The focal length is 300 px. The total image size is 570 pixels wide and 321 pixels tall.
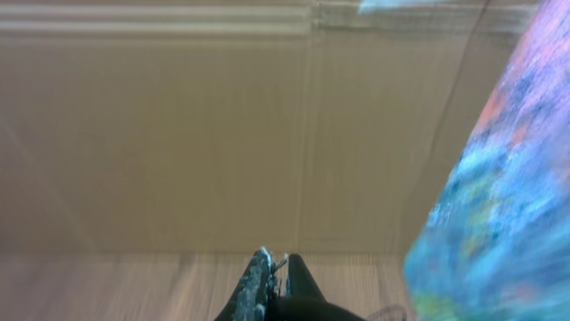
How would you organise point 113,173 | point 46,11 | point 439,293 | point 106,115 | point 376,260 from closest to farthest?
point 46,11, point 106,115, point 113,173, point 376,260, point 439,293

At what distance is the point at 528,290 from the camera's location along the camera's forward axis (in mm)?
686

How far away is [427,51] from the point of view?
315mm

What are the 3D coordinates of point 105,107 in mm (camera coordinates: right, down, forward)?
(-218, -64, 360)

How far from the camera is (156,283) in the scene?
0.547 meters

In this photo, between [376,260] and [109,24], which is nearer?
[109,24]

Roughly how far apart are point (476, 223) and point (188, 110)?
526mm

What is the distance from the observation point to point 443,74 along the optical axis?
0.332 meters

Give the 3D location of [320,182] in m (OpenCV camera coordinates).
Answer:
(0.053, 0.032, 0.444)

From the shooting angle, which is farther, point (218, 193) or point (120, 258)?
point (120, 258)

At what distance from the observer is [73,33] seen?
302mm

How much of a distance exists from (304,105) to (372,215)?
0.244m

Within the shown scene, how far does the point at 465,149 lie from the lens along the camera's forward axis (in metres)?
0.427

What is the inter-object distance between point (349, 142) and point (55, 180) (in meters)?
0.437

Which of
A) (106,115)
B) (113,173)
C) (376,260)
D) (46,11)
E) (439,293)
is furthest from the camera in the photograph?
(439,293)

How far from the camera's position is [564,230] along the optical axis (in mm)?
545

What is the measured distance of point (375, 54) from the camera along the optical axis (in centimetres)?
31.7

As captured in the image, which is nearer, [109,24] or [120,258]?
[109,24]

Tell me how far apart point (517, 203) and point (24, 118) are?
0.743 metres

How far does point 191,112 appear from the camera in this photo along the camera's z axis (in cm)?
36.4

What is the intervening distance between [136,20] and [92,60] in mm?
74

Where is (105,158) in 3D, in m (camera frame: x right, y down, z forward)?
(-0.251, -0.003, 0.414)

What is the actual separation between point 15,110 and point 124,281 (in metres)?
0.346
